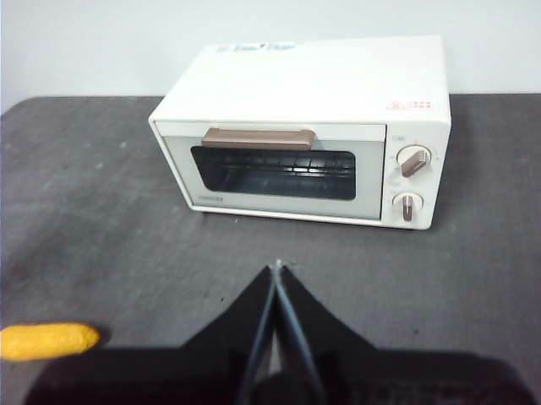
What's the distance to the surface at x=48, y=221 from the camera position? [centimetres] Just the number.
67.0
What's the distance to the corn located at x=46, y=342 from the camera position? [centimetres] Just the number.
46.5
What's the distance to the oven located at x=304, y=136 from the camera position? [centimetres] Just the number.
43.1
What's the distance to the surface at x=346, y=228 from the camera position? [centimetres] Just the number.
56.8
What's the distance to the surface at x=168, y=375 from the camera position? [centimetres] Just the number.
5.3
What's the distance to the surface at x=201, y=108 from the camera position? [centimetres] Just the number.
48.0
